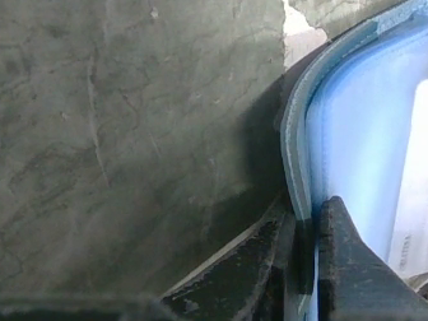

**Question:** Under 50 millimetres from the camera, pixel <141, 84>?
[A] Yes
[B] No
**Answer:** [B]

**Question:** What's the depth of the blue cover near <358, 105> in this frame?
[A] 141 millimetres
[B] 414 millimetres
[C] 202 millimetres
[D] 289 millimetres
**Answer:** [A]

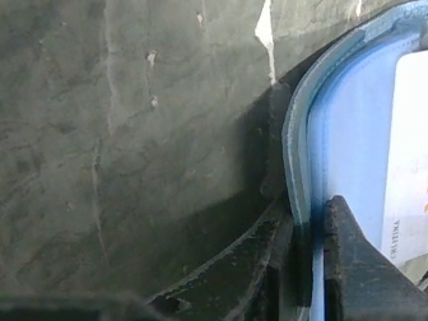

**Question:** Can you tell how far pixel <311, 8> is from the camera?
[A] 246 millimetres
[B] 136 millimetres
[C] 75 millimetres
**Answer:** [B]

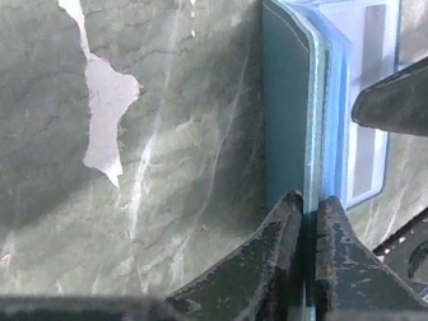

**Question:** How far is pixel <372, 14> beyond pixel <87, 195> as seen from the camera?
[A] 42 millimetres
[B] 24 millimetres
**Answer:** [A]

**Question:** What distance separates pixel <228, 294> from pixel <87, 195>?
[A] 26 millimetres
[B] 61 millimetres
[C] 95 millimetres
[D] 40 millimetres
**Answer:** [C]

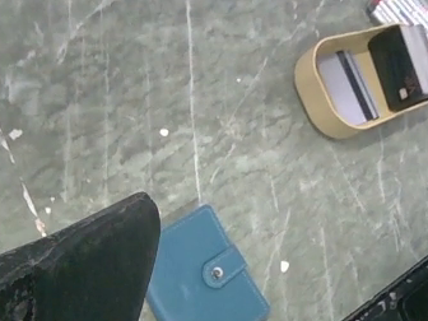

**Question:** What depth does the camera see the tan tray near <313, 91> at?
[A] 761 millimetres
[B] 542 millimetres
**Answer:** [B]

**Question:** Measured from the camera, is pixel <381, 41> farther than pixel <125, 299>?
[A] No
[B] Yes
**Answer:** [B]

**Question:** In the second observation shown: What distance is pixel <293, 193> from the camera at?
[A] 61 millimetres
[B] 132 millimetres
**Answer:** [B]

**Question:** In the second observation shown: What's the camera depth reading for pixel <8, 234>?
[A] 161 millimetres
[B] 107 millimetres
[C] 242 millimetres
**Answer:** [B]

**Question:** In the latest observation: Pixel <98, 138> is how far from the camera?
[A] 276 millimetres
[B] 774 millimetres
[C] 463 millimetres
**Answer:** [C]

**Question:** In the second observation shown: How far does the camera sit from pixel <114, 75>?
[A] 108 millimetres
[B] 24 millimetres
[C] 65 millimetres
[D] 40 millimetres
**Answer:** [A]

